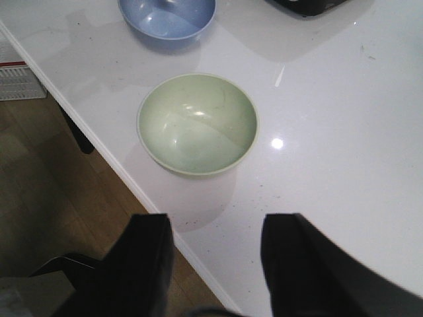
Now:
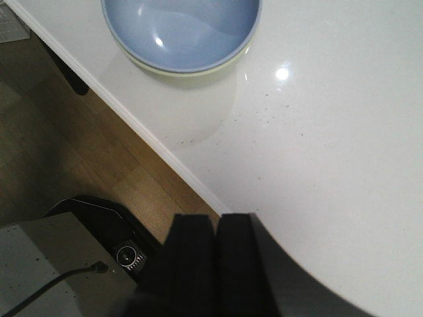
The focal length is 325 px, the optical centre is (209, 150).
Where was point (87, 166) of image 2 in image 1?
[83, 223]
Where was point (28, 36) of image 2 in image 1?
[44, 96]
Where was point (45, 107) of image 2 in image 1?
[50, 163]
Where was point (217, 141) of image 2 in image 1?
[217, 224]
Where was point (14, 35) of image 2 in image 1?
[32, 94]
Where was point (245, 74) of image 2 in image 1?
[243, 169]
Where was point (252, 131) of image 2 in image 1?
[248, 218]
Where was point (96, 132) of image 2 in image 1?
[95, 190]
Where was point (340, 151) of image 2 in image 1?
hidden
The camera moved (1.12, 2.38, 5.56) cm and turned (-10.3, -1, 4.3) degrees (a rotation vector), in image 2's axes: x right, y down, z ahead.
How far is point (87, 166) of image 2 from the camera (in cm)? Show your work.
In image 1: (83, 223)
Lens distortion: small
Corrected for the turn = (83, 223) rotated by (10.3, 1, -4.3) degrees = (96, 172)
Parallax in x = 96 - 87 = 9 px, too small to triangulate
Estimated depth ≈ 111.5 cm
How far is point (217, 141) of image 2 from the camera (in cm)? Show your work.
In image 1: (217, 224)
Lens distortion: small
Corrected for the turn = (217, 224) rotated by (10.3, 1, -4.3) degrees = (226, 163)
Parallax in y = 163 - 141 = 22 px
Pixels from centre = 163 - 150 = 13 px
Depth = (focal length * move down - pixels from centre * move ahead) / parallax = (325 * 2.38 - 13 * 5.56) / 22 = (773.5 - 72.28) / 22 = 701.22 / 22 = 31.9 cm
